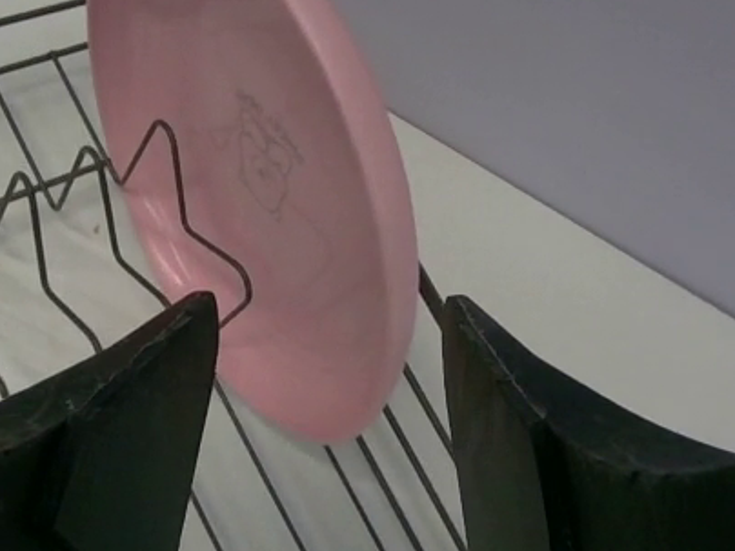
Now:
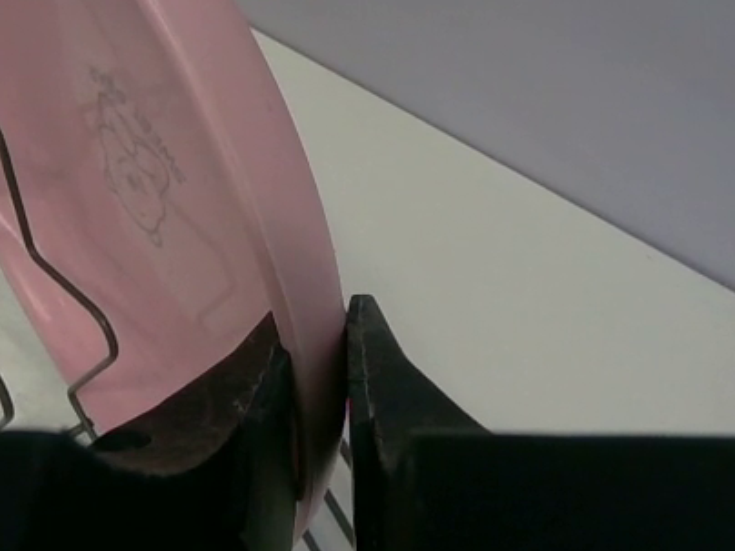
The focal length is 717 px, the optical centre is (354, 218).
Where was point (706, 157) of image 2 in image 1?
[714, 204]
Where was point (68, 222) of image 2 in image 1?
[202, 211]
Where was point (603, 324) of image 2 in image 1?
[627, 351]
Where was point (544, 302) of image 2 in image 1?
[575, 326]
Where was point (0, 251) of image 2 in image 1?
[142, 238]
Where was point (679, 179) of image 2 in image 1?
[693, 224]
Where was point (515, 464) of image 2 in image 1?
on the gripper
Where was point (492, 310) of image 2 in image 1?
[528, 327]
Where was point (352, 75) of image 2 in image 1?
[418, 127]
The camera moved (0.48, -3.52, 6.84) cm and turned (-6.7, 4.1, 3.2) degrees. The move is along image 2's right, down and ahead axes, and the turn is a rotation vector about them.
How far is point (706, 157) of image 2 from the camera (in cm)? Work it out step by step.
Same point in image 1: (714, 204)
Lens distortion: small
With the camera's turn undone = (714, 204) rotated by (6.7, -4.1, -3.2) degrees = (652, 103)
Disparity in x = 652 − 706 = -54 px
Pixels from centre = 652 − 354 = 298 px
Depth = (focal length × move right − pixels from centre × move ahead) ÷ disparity = (717 × 0.48 − 298 × 6.84) ÷ (-54) = (344.16 − 2038.32) ÷ (-54) = -1694.16 ÷ (-54) = 31.4 cm
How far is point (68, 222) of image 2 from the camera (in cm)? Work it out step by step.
Same point in image 1: (202, 211)
Lens distortion: small
With the camera's turn undone = (202, 211) rotated by (6.7, -4.1, -3.2) degrees = (144, 136)
Disparity in y = 136 − 222 = -86 px
Pixels from centre = 136 − 218 = -82 px
Depth = (focal length × move down − pixels from centre × move ahead) ÷ disparity = (717 × (-3.52) − (-82) × 6.84) ÷ (-86) = (-2523.84 − (-560.88)) ÷ (-86) = -1962.96 ÷ (-86) = 22.8 cm
